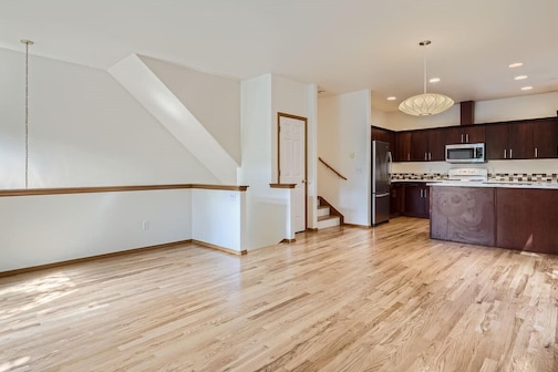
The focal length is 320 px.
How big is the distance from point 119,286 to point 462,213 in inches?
196

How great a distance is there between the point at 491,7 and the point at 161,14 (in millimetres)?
3296

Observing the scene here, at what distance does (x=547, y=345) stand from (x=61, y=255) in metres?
4.90

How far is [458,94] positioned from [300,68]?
12.9 feet

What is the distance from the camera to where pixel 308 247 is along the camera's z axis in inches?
197

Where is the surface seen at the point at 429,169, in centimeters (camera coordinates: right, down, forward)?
(380, -42, 842)

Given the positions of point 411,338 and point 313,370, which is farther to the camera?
point 411,338

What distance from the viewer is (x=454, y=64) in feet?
16.4

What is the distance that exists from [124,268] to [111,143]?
78.8 inches

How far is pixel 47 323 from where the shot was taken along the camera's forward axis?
8.21ft

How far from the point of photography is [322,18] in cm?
336

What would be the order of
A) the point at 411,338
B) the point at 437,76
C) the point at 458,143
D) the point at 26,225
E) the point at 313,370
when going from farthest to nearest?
1. the point at 458,143
2. the point at 437,76
3. the point at 26,225
4. the point at 411,338
5. the point at 313,370

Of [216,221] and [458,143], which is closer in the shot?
[216,221]

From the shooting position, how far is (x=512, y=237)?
4886 mm

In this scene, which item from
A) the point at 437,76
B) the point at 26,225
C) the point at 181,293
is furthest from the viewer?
the point at 437,76

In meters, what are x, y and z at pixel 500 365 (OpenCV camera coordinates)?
(1.32, 1.07, 2.04)

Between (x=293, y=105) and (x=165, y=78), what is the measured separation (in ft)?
7.61

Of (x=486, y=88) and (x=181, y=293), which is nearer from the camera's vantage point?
(x=181, y=293)

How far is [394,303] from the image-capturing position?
2.91 m

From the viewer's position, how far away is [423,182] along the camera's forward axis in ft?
26.4

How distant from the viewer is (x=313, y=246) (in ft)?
16.6

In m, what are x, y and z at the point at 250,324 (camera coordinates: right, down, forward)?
(-0.22, 1.05, 2.48)

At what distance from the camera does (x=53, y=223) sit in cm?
400
